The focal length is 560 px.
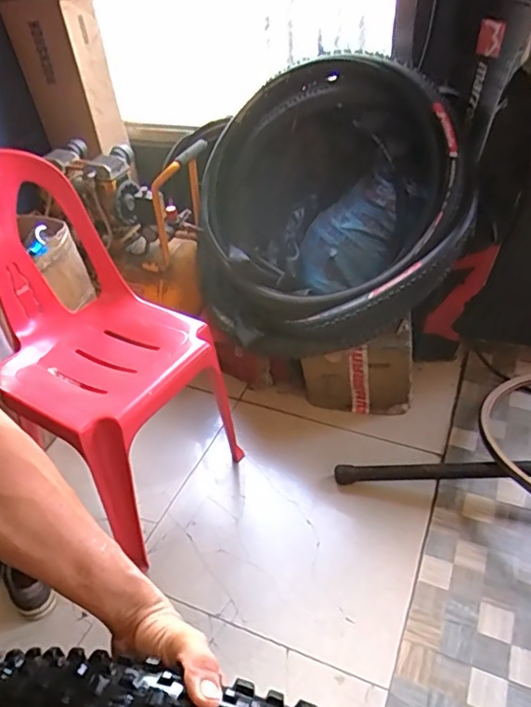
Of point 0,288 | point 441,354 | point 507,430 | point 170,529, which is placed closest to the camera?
point 0,288

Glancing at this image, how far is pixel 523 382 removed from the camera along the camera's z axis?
61.62 inches

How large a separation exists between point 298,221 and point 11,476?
1374 mm

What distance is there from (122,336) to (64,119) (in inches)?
33.47

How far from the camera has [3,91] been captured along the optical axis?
1613 millimetres

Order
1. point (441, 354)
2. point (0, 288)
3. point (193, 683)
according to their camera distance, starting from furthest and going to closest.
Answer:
point (441, 354) → point (0, 288) → point (193, 683)

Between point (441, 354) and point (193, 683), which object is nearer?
point (193, 683)

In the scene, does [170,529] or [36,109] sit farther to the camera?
[36,109]

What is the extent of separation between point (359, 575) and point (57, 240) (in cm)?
109.7

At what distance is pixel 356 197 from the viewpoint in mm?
1404

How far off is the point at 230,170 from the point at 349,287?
1.498ft

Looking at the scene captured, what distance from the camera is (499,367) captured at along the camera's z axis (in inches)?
63.31

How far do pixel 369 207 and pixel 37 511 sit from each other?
115.8cm

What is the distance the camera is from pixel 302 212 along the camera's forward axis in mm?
1630

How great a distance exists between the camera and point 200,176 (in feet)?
5.18

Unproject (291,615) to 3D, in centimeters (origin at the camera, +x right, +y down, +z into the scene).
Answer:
(5.5, 54.0, 115.3)

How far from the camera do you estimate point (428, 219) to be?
129.7cm

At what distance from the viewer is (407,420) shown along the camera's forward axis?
5.001 ft

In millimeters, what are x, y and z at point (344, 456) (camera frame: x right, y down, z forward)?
(202, 262, 1427)

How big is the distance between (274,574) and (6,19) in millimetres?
1620

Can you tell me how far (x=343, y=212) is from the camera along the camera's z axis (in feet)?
4.69

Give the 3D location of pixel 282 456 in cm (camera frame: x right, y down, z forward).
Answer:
(4.6, 27.2, 148.3)

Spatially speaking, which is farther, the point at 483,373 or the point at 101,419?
the point at 483,373
